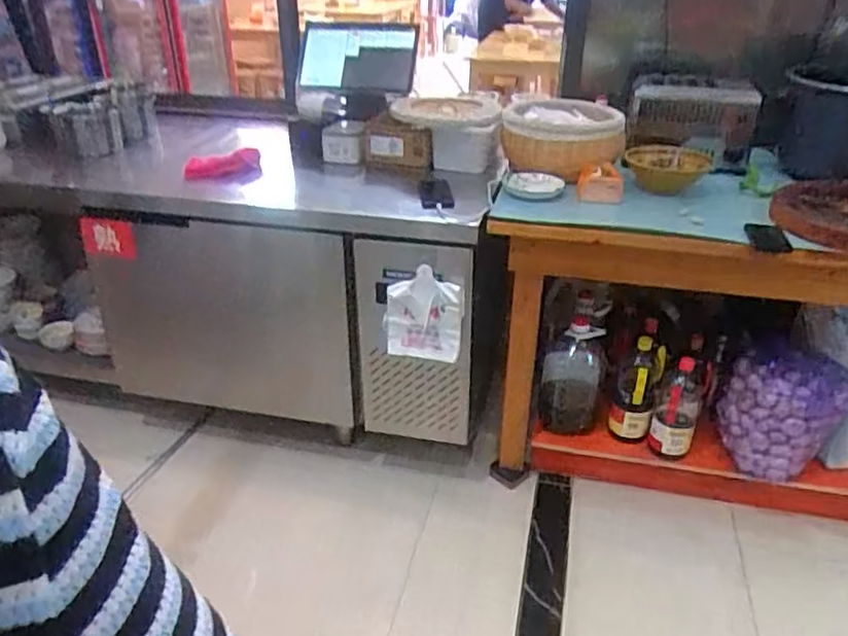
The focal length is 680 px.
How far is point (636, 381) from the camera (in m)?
1.80
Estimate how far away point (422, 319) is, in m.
1.64
